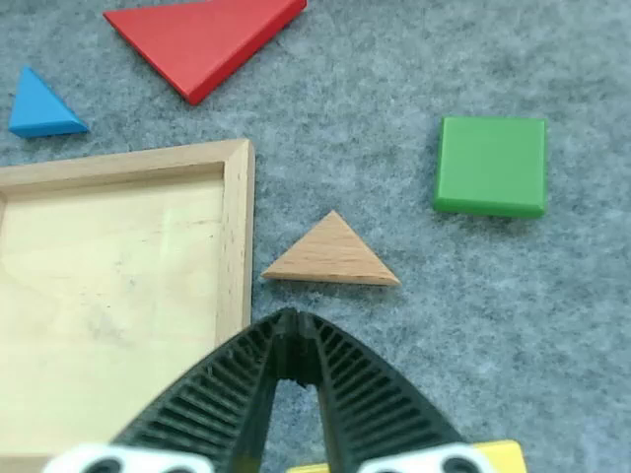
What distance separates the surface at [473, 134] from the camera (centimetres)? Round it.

16 cm, roughly.

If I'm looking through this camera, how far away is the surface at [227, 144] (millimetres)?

174 mm or so.

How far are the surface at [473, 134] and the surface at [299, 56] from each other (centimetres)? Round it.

8 cm or so.

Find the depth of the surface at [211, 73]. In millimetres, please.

Approximately 187 mm.

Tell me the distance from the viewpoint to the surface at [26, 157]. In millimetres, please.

Maybe 198 mm.

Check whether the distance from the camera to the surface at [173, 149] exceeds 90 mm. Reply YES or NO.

YES

